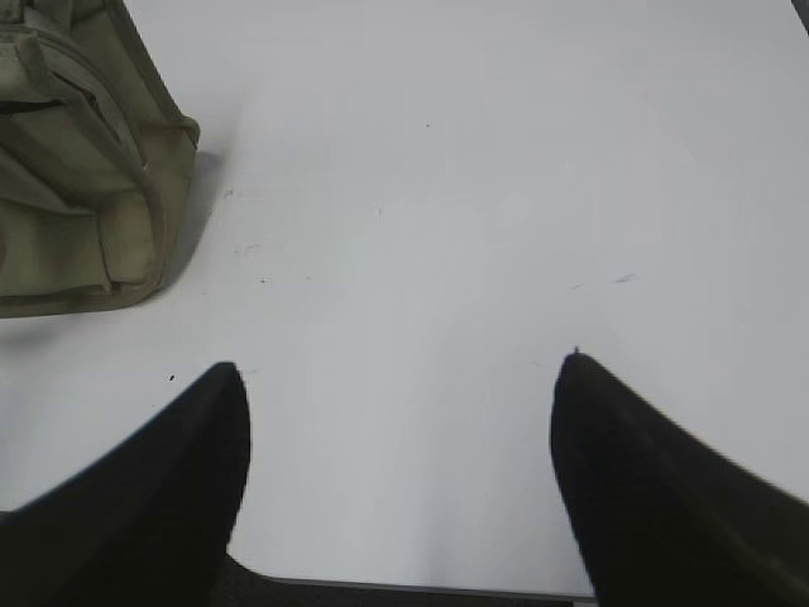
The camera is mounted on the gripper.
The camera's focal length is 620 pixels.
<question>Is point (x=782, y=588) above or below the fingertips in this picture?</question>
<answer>Below.</answer>
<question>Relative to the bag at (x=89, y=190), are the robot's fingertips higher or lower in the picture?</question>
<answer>Lower.</answer>
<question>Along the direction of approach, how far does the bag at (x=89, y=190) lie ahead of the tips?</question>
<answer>28.2 cm.</answer>
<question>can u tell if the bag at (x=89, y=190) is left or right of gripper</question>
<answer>Left.</answer>
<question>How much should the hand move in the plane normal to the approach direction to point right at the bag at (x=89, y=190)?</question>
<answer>Left: 18.8 cm / down: 3.6 cm.</answer>
